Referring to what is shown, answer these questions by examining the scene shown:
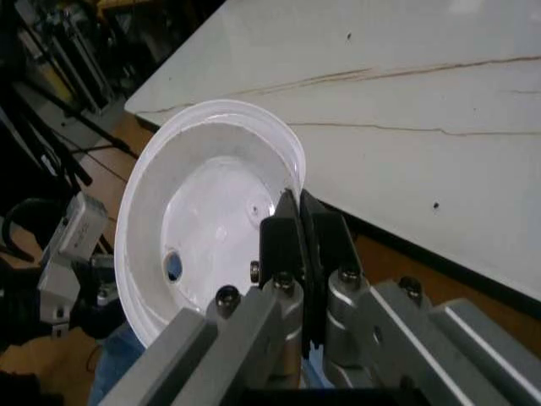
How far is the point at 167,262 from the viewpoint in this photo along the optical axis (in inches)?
6.52

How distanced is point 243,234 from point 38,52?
3071 millimetres

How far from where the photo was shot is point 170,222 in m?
0.17

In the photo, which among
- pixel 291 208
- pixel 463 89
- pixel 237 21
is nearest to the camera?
pixel 291 208

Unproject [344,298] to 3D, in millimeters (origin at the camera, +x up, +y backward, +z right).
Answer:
(-23, -86, 24)

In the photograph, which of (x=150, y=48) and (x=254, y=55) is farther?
(x=150, y=48)

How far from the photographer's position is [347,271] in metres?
0.09

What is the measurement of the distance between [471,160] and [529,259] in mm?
84

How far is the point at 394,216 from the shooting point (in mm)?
256

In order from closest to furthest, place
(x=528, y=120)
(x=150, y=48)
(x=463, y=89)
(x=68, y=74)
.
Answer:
(x=528, y=120)
(x=463, y=89)
(x=150, y=48)
(x=68, y=74)

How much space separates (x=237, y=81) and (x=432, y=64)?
313mm

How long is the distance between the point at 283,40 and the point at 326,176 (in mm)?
305

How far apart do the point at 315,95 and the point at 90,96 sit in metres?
2.83

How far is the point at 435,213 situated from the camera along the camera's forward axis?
0.24 metres

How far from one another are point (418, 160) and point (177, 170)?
237mm

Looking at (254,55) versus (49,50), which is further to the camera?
(49,50)

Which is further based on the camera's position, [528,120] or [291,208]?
[528,120]

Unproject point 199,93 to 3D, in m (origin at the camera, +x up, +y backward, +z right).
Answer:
(0.161, -0.536, -0.132)

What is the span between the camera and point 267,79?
471 mm

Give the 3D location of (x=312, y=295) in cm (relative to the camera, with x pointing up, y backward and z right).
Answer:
(-2.4, -9.6, 1.6)

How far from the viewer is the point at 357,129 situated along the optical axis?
1.090 ft

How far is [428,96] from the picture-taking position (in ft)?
1.04

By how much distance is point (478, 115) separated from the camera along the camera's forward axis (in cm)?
27.9
